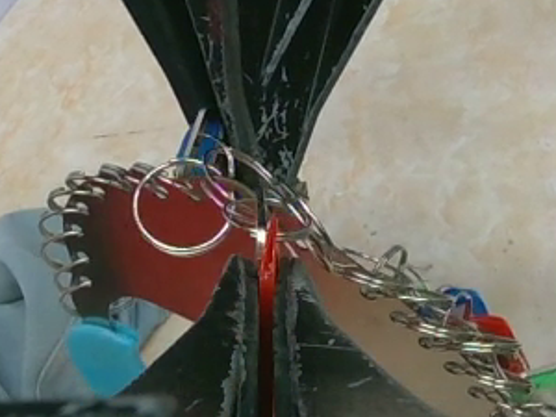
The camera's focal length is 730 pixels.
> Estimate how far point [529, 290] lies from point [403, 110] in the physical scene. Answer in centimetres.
Around 15.2 cm, point to point.
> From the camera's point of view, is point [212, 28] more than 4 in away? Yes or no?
Yes.
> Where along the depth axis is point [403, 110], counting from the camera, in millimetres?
It's roughly 463 mm from the lens.
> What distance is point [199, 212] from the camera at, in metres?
Its depth is about 0.173 m.
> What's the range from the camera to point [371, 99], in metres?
Point [371, 99] sits about 0.480 m away.
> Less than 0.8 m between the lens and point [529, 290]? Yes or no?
Yes.
